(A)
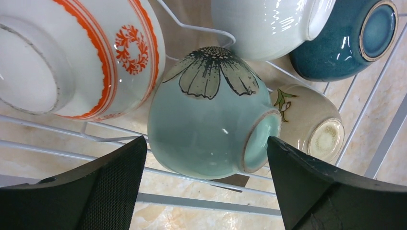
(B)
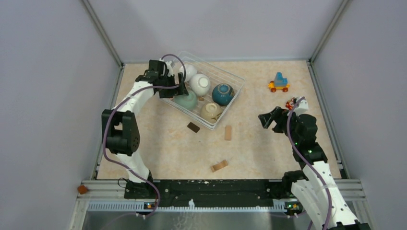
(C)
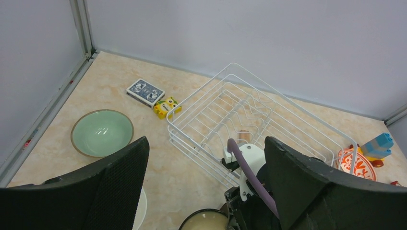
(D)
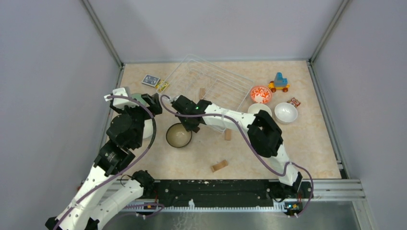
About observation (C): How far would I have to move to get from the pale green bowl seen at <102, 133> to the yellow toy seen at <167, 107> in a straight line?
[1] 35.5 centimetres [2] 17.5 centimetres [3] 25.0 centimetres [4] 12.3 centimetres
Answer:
2
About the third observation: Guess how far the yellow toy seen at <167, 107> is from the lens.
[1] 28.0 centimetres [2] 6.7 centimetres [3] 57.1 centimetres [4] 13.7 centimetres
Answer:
3
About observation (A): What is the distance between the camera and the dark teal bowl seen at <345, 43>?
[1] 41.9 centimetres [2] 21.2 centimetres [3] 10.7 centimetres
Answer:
2
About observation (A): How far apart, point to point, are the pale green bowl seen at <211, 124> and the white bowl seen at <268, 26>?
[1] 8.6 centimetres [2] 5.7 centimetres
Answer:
1
